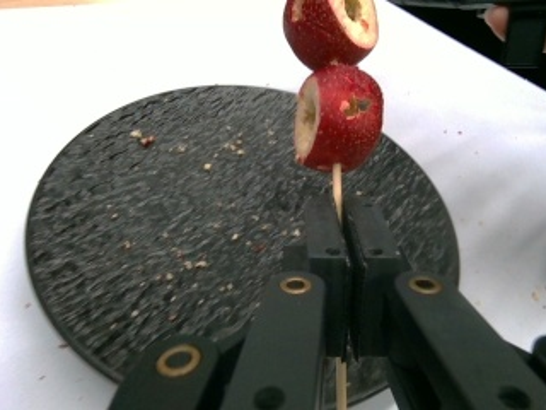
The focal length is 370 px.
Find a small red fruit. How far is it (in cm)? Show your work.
Position in the image: (338, 115)
Edge pixels: (336, 163), (342, 65)
Apparent size = sqrt((342 - 336)**2 + (163 - 65)**2) = 98 px
Actual size ~ 2.5 cm
Depth = focal length * actual size / apparent size = 370 * 2.5 / 98 = 9.4 cm
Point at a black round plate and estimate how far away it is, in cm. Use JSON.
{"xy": [166, 217], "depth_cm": 18.5}
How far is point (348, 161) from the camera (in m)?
0.10
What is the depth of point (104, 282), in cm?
14.9
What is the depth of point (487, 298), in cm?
20.4
